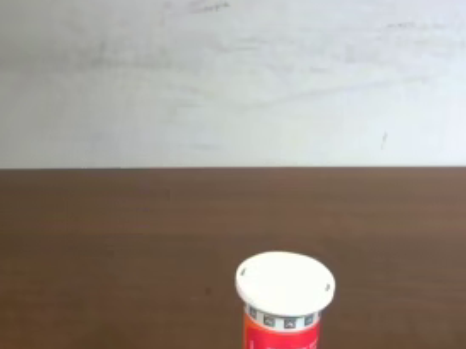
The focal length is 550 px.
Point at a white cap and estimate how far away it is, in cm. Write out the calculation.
Pixel: (283, 281)
Endpoints: (237, 284), (334, 284)
Size in pixels = 334 - 237 = 97 px
Real size ≈ 3.2 cm
Depth = focal length × real size / size in pixels = 550 × 3.2 / 97 = 18.1 cm
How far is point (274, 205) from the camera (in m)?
0.54
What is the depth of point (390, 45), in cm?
53.8
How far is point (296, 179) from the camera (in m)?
0.59
